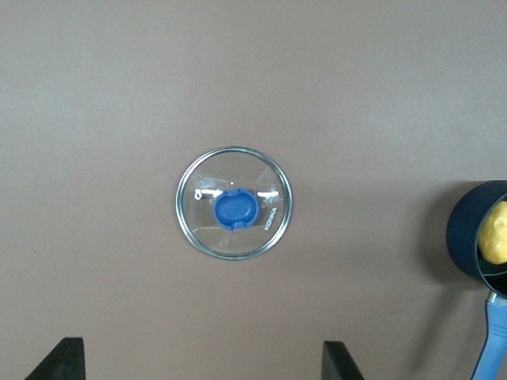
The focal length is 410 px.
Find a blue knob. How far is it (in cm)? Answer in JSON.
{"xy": [236, 206], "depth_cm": 56.4}
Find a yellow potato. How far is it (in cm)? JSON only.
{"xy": [504, 232], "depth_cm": 56.2}
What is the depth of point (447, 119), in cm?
60.0
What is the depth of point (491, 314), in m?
0.56
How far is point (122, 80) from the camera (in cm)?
58.1
